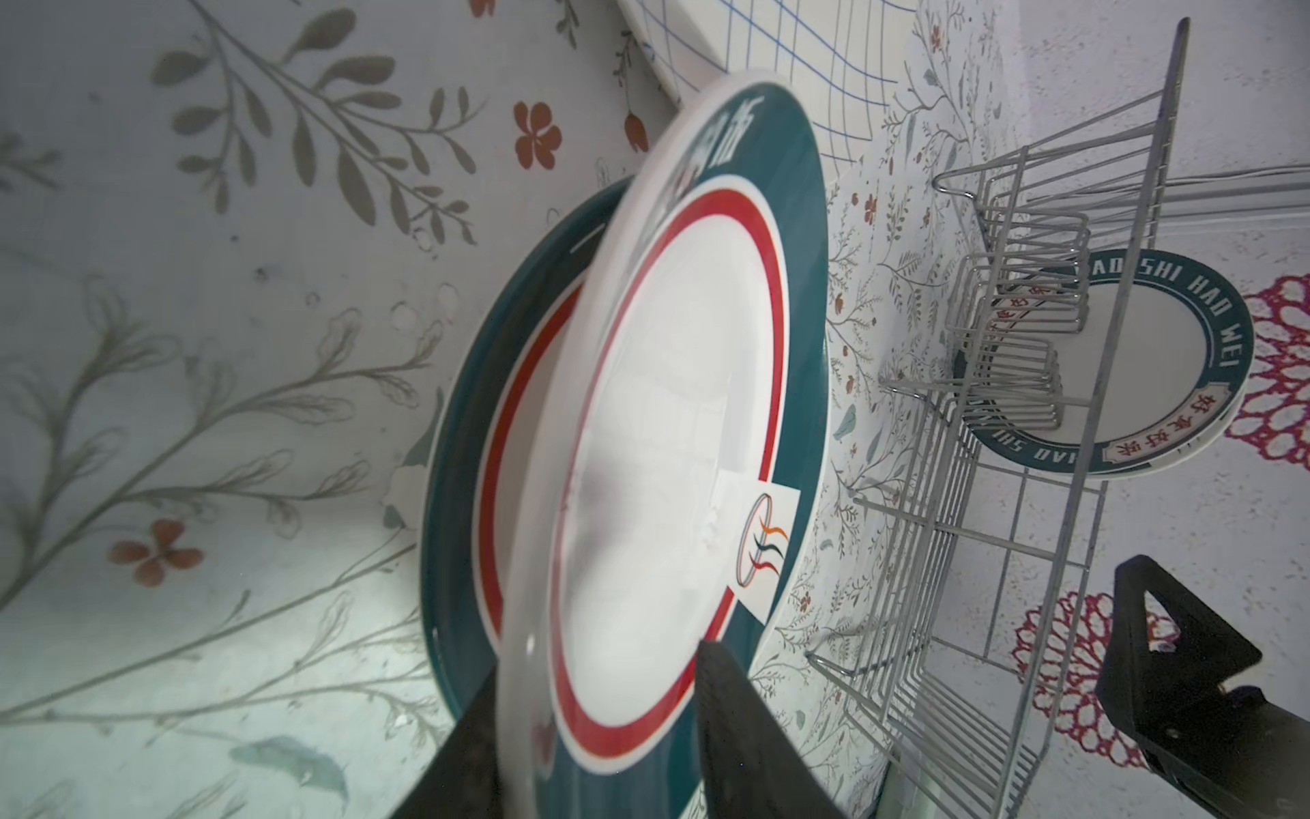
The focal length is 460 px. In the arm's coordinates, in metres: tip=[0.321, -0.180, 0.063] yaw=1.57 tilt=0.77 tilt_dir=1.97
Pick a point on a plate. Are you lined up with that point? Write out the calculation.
Plate: at (684, 416)
Spot straight below the gripper: (556, 607)
Gap right in the picture ≈ 0.054 m
Gap up in the picture ≈ 0.036 m
Picture right, in the arm's axes = (cos(yaw), sin(yaw)) = (cos(1.57), sin(1.57)) = (0.001, 1.000)
Picture up, in the arm's axes = (-sin(yaw), cos(yaw)) = (-1.000, 0.001)
Move = gap right * picture right + gap up * picture up = 0.054 * (0.001, 1.000) + 0.036 * (-1.000, 0.001) = (-0.036, 0.054) m
Goal = tip + move = (0.321, -0.180) + (-0.036, 0.054) = (0.285, -0.126) m
Length of the move = sqrt((-0.036)^2 + 0.054^2) = 0.065 m
Lined up (within 0.02 m)? 0.065 >= 0.02, so no
